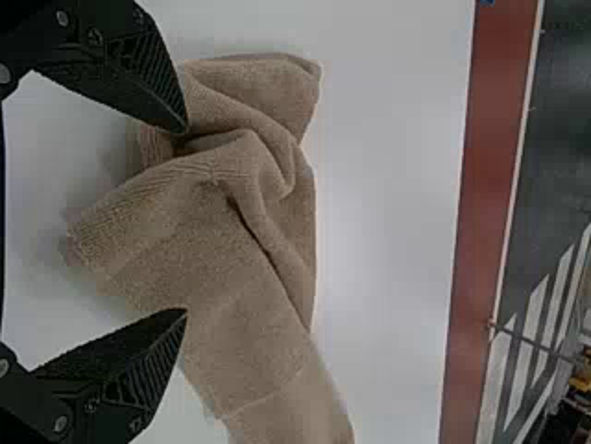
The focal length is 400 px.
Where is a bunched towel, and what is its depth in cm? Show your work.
Location: (226, 232)
Edge pixels: (90, 268), (315, 247)
Apparent span = sqrt((315 - 90)**2 + (268 - 247)**2) = 226 px
True span ~ 16.8 cm
Depth = focal length * true span / apparent span = 400 * 16.8 / 226 = 29.7 cm
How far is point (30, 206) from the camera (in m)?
0.231
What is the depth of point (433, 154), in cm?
51.8
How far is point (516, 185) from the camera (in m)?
3.091
